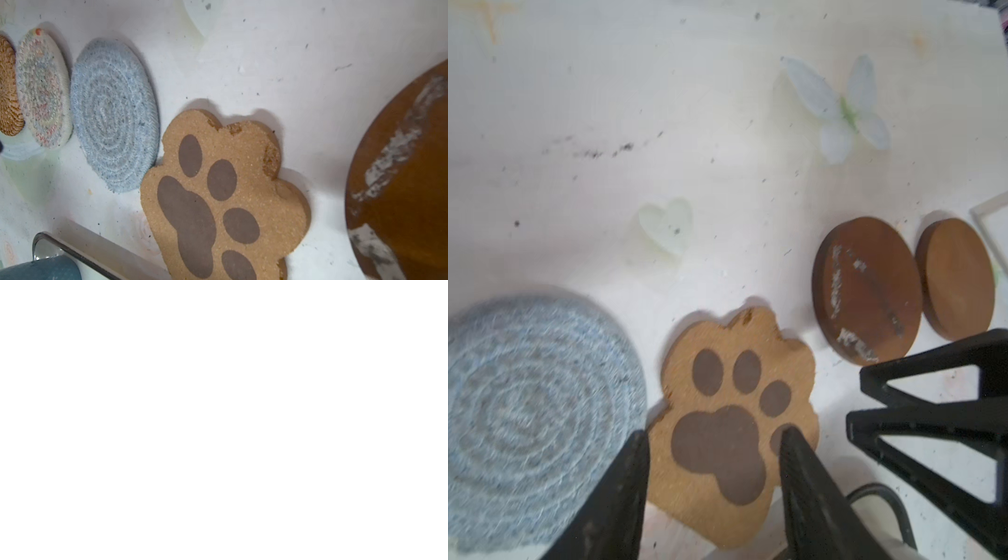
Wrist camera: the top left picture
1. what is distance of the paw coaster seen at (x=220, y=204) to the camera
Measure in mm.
About 143 mm
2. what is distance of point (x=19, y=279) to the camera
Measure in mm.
About 244 mm
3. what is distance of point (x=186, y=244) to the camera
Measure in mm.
About 167 mm
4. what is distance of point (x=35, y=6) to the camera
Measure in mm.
About 267 mm
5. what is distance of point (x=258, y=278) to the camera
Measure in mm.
About 132 mm
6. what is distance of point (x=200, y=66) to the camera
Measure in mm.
About 148 mm
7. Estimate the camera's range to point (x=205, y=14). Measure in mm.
About 143 mm
